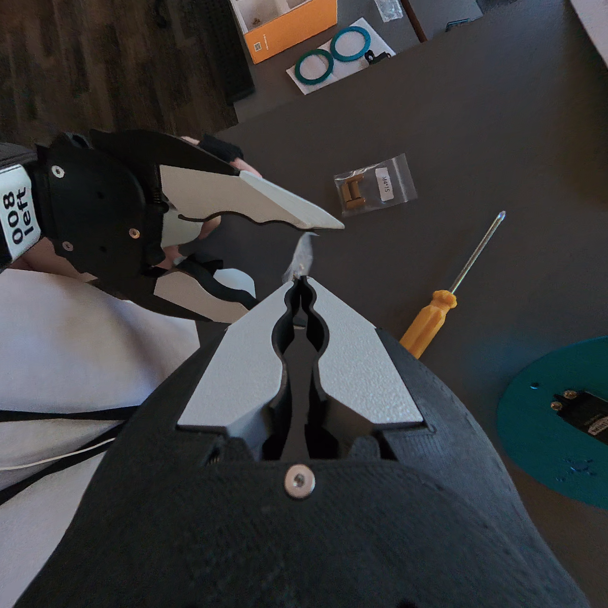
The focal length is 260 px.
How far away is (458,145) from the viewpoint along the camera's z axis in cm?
21.0

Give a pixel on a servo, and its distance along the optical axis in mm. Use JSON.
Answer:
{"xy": [586, 415], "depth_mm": 140}

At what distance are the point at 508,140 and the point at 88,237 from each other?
0.305 metres

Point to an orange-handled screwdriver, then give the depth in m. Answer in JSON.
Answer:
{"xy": [427, 326], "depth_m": 0.183}

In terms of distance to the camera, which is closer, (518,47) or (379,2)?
(518,47)

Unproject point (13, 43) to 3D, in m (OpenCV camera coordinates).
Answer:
(-2.440, -2.185, 2.142)

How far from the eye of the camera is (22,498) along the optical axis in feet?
0.488

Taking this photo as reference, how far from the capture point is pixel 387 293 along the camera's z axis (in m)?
0.205

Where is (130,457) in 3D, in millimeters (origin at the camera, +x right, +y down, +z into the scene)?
(-39, 35, 58)

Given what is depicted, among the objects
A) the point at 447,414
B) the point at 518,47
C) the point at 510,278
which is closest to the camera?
the point at 447,414

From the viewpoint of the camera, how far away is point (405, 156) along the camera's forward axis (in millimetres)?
216

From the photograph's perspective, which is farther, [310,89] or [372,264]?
[310,89]

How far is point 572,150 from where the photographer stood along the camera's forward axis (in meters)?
0.194

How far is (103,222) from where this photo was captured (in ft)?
0.459

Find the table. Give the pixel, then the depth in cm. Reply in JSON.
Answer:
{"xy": [460, 131], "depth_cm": 21.1}

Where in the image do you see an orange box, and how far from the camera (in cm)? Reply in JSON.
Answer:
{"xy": [289, 36], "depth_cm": 78.1}

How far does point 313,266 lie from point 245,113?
2.764ft

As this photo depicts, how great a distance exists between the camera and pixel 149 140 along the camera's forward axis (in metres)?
0.124

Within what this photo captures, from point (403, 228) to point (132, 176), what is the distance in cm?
18.7

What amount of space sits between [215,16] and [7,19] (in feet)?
9.928

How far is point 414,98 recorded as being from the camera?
222mm
